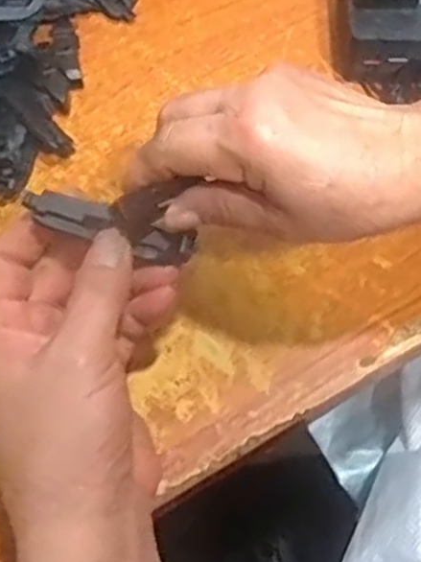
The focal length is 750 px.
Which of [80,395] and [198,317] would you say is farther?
[198,317]

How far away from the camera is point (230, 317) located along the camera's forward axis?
1.348 ft

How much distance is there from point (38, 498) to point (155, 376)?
118 mm

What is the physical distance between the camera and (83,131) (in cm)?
46.4

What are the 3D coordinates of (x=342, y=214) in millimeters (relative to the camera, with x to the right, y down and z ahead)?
(54, -27, 300)

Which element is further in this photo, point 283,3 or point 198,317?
point 283,3

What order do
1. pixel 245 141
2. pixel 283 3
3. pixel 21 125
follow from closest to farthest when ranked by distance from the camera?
pixel 245 141, pixel 21 125, pixel 283 3

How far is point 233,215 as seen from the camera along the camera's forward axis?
32.6 centimetres

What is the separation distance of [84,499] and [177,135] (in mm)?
140

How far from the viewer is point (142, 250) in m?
0.34

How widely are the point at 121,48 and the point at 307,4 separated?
0.13m

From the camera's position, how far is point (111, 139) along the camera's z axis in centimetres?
46.2

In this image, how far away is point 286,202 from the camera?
300 mm

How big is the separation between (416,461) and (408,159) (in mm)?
251

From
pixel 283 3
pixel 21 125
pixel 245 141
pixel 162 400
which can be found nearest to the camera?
pixel 245 141

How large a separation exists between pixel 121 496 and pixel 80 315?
70 mm

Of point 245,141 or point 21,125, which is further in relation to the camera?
point 21,125

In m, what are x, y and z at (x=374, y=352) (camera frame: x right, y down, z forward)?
(0.088, 0.037, 0.401)

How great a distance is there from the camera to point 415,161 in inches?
11.56

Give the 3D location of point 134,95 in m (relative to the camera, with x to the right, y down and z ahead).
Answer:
(-0.048, -0.119, 0.474)

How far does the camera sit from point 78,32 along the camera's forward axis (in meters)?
0.49

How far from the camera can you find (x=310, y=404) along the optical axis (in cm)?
39.3

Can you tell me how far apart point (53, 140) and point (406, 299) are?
0.22 meters
